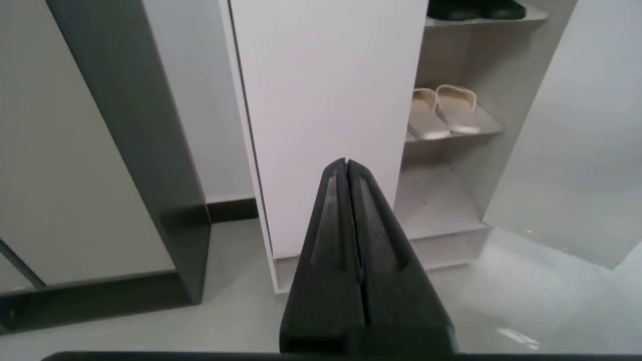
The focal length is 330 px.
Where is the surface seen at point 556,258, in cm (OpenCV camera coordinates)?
(59.5, 18.7, 82.0)

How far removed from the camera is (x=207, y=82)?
0.704 m

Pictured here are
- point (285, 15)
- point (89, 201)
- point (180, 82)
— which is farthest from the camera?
point (180, 82)

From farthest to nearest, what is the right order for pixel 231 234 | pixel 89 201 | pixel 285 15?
1. pixel 231 234
2. pixel 89 201
3. pixel 285 15

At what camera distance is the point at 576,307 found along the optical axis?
28.90 inches

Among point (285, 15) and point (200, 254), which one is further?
point (200, 254)

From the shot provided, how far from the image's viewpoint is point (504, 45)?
24.15 inches

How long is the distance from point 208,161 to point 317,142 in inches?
16.59

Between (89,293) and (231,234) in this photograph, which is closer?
(89,293)

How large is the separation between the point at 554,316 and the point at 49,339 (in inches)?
42.78

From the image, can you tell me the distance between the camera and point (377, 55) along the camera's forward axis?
44.1cm

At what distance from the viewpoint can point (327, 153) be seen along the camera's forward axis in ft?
1.737

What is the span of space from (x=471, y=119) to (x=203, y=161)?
62.7 cm

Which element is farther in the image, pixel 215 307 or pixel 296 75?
pixel 215 307

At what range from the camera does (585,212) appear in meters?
0.592

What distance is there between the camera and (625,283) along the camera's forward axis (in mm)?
775

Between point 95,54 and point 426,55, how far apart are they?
2.053ft

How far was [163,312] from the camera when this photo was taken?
71.5 centimetres

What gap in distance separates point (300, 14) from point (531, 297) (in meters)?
0.780

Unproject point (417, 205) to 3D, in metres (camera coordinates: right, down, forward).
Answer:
(0.228, 0.049, 0.772)

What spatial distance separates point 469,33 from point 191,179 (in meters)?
0.725

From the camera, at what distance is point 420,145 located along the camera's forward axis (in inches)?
34.61

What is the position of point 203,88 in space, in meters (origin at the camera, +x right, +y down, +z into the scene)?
(-0.259, -0.210, 0.710)
